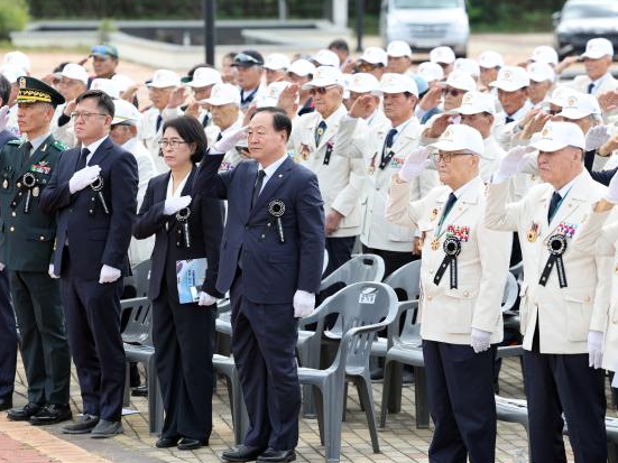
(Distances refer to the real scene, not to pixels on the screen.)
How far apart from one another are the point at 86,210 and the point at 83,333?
0.82 metres

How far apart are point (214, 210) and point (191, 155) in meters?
0.37

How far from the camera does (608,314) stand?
12.4 m

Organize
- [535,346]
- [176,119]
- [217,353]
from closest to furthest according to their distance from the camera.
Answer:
[535,346]
[176,119]
[217,353]

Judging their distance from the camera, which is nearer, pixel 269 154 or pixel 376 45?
pixel 269 154

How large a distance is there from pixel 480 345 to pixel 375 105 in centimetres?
687

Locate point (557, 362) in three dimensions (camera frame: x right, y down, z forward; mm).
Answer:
(1237, 652, 12948)

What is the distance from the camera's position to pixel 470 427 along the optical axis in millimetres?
13608

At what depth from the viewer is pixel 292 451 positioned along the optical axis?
1516cm

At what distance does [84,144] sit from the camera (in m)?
16.7

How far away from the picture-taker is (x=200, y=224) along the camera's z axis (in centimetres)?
1572

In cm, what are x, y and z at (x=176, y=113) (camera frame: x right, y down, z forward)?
(-119, -106, 2334)

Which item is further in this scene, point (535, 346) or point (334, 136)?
point (334, 136)

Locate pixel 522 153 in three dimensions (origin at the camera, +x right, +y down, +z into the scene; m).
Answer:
(1.11, -0.41, 13.56)

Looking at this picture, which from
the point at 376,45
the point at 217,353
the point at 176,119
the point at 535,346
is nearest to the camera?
the point at 535,346

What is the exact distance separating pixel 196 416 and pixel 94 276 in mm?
1133

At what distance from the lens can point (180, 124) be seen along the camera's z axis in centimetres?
1568

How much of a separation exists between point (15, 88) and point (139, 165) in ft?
9.61

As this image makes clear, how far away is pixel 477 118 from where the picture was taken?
1730 centimetres

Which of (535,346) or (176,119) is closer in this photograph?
(535,346)

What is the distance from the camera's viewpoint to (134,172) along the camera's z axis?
16.4 meters

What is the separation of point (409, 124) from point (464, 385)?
231 inches

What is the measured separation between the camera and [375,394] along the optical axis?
722 inches
